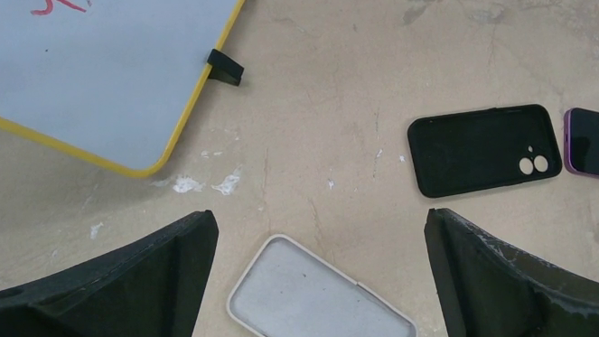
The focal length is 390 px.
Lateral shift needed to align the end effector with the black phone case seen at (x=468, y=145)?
Right: 12.9 cm
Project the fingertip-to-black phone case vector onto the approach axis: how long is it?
17.5 cm
